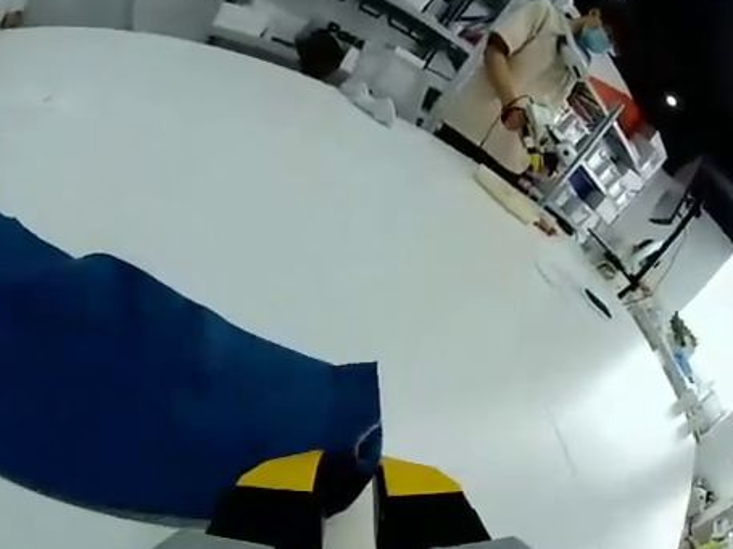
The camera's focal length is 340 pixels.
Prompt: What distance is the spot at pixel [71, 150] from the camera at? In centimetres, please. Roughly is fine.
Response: ~17cm.

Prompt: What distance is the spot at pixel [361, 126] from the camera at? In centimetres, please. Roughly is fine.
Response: ~60cm.

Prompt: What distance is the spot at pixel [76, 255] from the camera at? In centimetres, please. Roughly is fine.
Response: ~13cm.

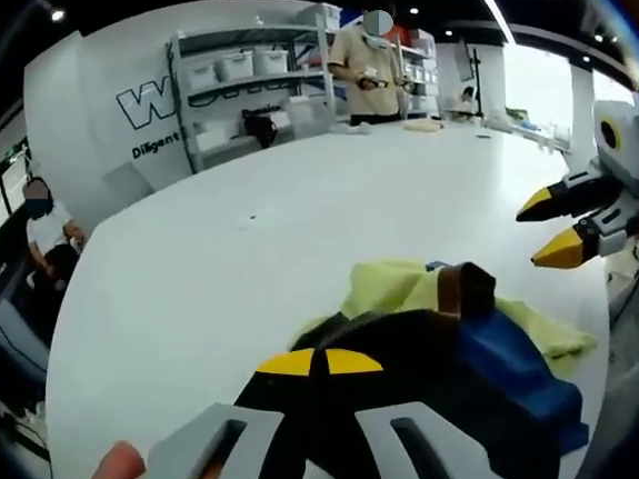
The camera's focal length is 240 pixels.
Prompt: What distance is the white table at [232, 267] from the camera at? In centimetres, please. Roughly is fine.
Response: ~30cm.

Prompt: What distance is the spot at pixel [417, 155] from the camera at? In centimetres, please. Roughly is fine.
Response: ~66cm.

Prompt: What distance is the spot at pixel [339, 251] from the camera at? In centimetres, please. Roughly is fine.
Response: ~30cm.

